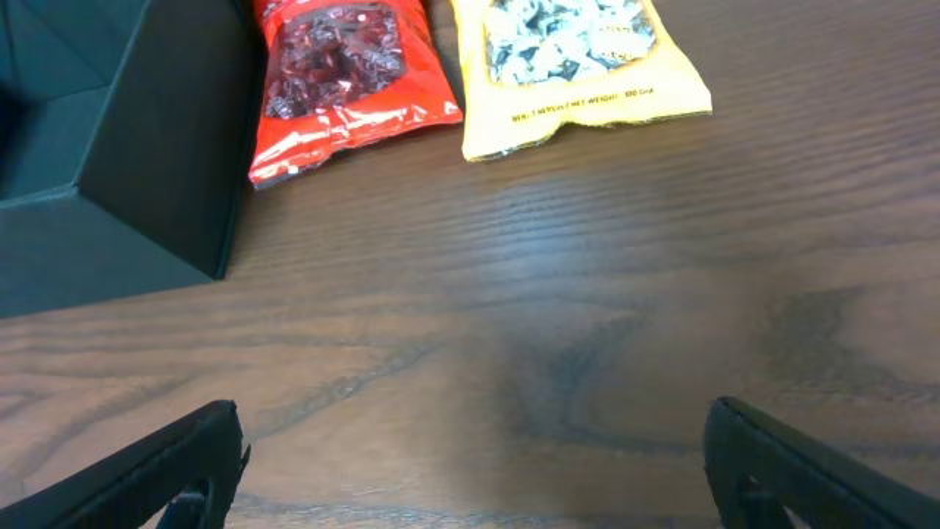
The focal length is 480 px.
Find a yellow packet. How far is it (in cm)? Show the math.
Position in the image: (569, 60)
Opposite edges: (465, 80), (689, 62)
Apparent span = sqrt((689 - 465)**2 + (80 - 62)**2) = 225 px
Real span ~ 10.3 cm
Depth = focal length * real span / apparent span = 480 * 10.3 / 225 = 22.0 cm
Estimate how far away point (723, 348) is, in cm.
17.1
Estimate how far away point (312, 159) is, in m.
0.236
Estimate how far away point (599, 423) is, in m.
0.168
